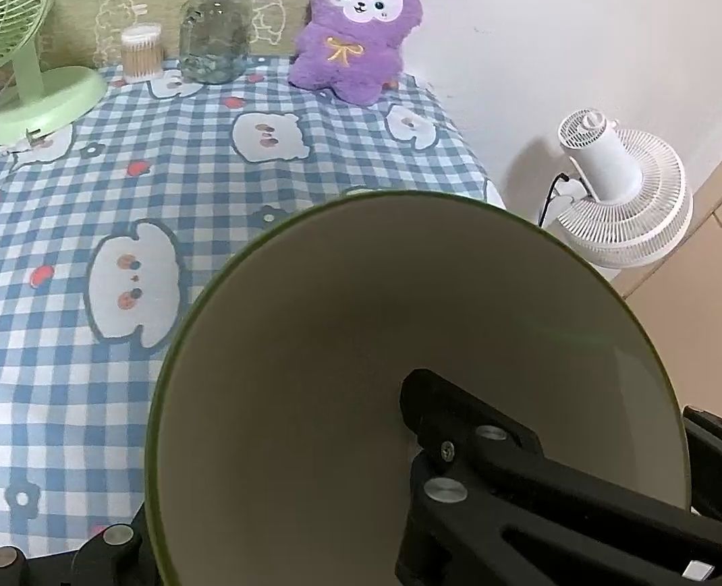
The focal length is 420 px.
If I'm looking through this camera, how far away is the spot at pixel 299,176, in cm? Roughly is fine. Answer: About 38 cm from the camera.
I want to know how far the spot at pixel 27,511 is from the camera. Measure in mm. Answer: About 163 mm.
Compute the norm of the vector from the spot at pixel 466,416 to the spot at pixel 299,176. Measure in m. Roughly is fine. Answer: I'd say 0.33 m.
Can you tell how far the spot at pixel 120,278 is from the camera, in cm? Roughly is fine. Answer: Depth: 27 cm.
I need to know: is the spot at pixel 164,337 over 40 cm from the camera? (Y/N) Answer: N
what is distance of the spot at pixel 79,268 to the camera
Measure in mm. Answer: 267 mm from the camera.
